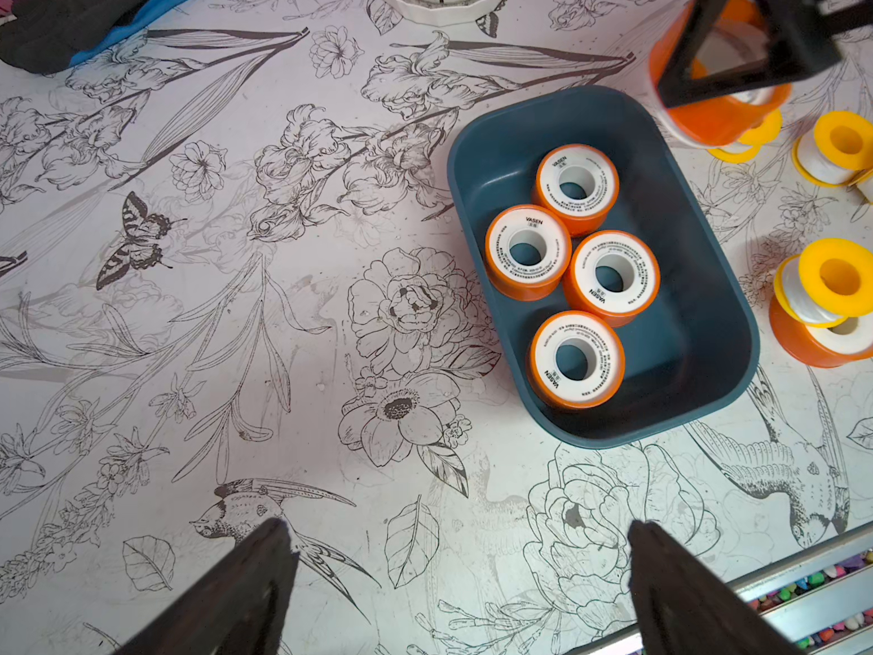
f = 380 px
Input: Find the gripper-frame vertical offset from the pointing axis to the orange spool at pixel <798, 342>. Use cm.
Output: 5.7 cm down
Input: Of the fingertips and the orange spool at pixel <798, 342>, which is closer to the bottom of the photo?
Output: the fingertips
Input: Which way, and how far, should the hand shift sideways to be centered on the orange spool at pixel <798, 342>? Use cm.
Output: 26.5 cm to the right
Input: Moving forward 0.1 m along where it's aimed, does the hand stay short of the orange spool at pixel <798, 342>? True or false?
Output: true
